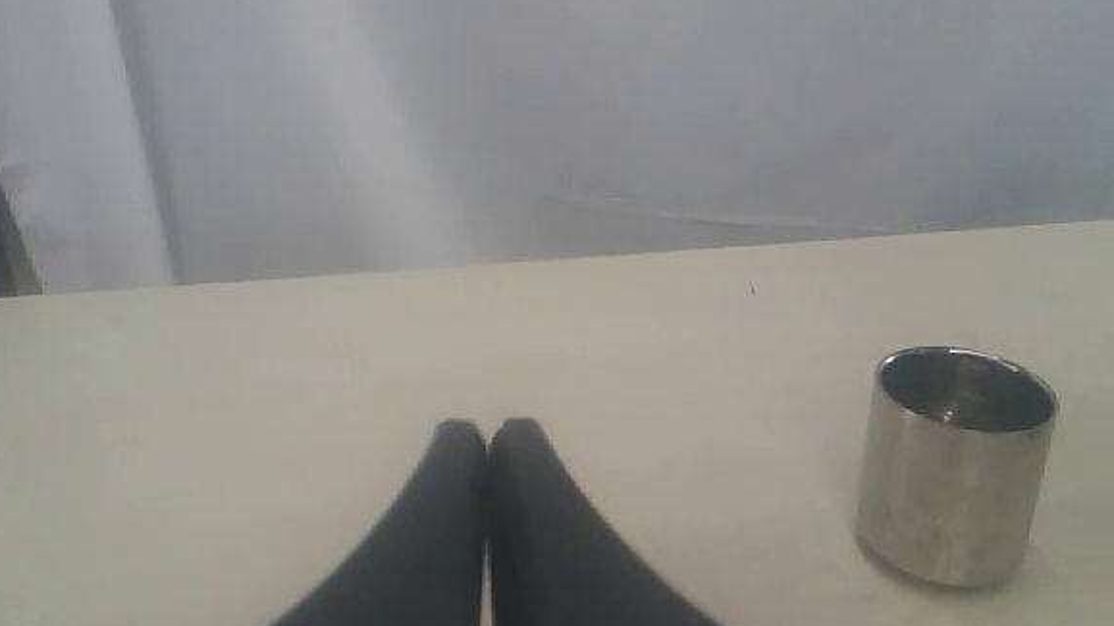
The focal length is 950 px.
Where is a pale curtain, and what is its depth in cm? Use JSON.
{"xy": [556, 27], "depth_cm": 84.4}
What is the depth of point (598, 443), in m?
0.555
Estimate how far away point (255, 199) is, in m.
0.877
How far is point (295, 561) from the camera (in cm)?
47.4
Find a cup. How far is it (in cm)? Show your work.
Location: (953, 465)
Edge pixels: (924, 582), (975, 352)
Span in pixels = sqrt((975 - 924)^2 + (582 - 352)^2) = 236 px
Real span: about 10.8 cm
Depth = focal length * real span / span in pixels = 950 * 10.8 / 236 = 43.5 cm
